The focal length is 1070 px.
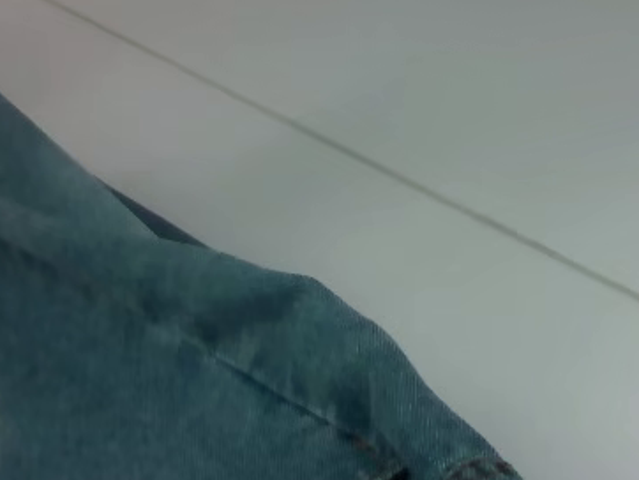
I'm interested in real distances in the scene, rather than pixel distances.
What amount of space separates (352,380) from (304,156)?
0.701 ft

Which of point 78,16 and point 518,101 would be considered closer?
point 518,101

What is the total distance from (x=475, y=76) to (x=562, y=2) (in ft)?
0.38

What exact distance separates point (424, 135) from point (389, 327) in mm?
164

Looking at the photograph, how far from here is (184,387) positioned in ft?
1.39

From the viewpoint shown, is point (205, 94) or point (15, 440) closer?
point (15, 440)

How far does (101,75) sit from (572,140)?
0.30 meters

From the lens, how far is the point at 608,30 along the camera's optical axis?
677 millimetres

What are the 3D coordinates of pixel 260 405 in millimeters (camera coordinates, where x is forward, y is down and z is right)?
(413, 64, -23)

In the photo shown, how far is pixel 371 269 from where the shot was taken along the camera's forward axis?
505mm

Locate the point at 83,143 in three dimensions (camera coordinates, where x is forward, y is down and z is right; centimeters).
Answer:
(62.4, -5.4, -13.2)

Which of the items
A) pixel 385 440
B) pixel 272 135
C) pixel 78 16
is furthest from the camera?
pixel 78 16

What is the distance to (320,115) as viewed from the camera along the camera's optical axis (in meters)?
0.63

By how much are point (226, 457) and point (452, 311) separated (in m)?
0.13

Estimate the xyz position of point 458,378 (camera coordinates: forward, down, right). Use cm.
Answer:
(43.9, 5.8, 5.7)

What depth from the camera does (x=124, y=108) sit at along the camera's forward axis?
2.144ft

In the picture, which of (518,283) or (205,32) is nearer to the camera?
(518,283)

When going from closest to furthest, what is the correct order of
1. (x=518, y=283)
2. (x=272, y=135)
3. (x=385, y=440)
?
(x=385, y=440)
(x=518, y=283)
(x=272, y=135)

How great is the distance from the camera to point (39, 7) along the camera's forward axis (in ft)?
2.57

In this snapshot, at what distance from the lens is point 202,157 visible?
1.969 feet

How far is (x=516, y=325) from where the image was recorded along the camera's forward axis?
1.513 ft

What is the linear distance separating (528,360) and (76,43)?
1.377 ft

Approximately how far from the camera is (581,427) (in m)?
0.41
